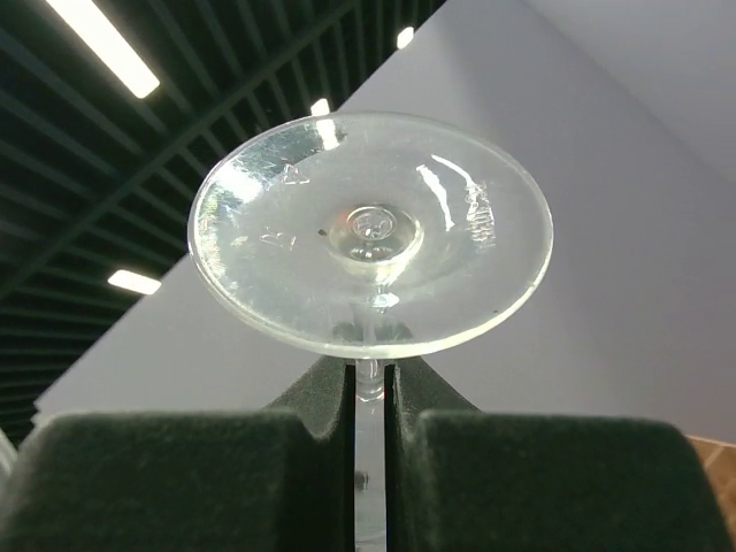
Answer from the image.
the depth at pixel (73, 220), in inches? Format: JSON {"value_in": 85.3}
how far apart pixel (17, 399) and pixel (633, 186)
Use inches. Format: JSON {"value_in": 143.1}
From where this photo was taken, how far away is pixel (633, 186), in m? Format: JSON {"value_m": 0.653}
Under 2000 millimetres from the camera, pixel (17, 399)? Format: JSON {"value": false}
